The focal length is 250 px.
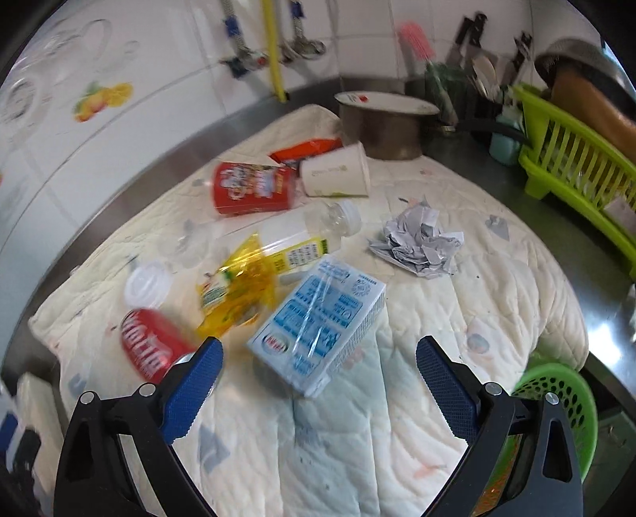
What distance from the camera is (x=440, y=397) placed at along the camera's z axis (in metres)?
0.081

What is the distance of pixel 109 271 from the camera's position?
0.953ft

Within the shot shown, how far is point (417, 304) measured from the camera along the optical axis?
21.7 centimetres

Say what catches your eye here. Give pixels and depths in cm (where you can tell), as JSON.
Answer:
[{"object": "crumpled grey paper ball", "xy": [417, 242], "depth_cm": 21.5}, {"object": "clear plastic bottle", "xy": [301, 235]}, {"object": "blue-and-white milk carton", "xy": [318, 318], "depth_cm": 18.4}, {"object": "crinkled yellow plastic wrapper", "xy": [238, 290], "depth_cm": 19.3}, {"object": "green perforated basket", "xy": [579, 412]}, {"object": "cream quilted cloth", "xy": [456, 325], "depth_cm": 19.6}]

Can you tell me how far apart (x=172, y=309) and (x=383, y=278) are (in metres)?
0.251

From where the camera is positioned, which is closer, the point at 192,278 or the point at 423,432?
the point at 423,432

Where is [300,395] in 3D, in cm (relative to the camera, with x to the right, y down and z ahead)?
(-1.4, 10.5, 18.7)

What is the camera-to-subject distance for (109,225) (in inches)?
10.92

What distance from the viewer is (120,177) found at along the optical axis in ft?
0.904

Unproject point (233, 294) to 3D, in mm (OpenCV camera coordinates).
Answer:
(-69, 20, 191)

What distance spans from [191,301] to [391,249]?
23.4 cm

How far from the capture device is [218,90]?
0.316 metres

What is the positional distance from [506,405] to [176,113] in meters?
0.480

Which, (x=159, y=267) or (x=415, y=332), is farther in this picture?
(x=159, y=267)

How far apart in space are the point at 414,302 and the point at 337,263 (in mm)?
84

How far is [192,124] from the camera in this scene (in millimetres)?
321

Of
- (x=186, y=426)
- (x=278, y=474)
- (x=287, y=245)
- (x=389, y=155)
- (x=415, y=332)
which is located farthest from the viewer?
(x=389, y=155)

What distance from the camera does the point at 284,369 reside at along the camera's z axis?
16.4 centimetres
